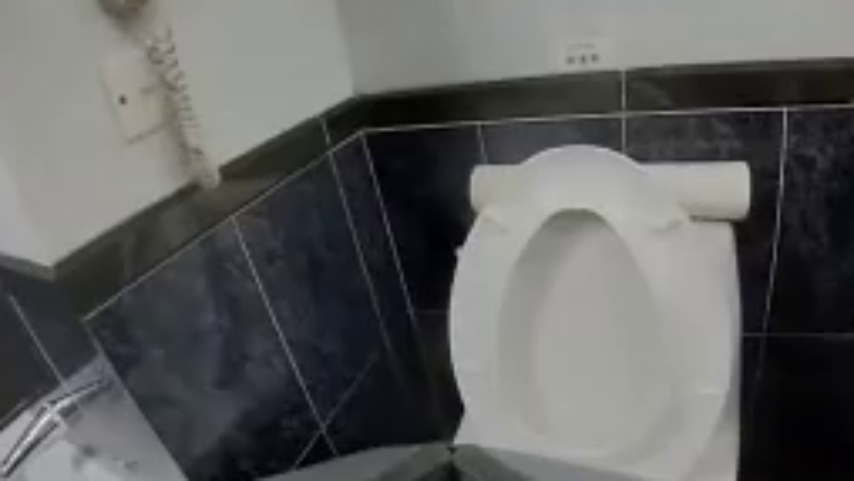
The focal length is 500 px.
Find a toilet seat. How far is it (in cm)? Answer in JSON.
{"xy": [690, 284], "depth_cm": 52.8}
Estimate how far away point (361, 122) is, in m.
0.913
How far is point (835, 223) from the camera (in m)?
0.670
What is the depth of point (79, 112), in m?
0.446
